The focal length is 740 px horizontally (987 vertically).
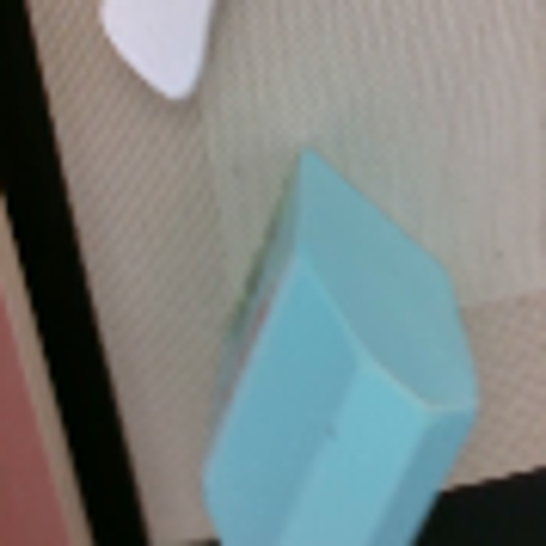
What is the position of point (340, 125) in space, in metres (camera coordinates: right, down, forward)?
(0.019, -0.032, 0.213)

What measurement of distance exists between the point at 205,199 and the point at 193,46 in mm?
34

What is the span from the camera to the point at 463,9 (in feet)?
0.673

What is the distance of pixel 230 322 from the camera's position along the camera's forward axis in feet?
0.745

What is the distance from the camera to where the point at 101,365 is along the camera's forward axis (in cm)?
23.3

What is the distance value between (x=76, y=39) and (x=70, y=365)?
0.073 meters

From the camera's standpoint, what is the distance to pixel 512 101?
0.210 m

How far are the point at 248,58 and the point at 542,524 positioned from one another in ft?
0.486

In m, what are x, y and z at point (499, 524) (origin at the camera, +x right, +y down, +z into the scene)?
(0.075, 0.063, 0.245)

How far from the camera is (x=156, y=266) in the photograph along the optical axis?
0.224 metres

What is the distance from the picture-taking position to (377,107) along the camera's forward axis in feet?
0.695

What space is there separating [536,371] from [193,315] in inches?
4.19

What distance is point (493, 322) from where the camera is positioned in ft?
0.737

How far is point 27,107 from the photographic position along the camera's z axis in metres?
0.215

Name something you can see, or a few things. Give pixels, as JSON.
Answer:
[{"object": "carton", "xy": [346, 432]}]
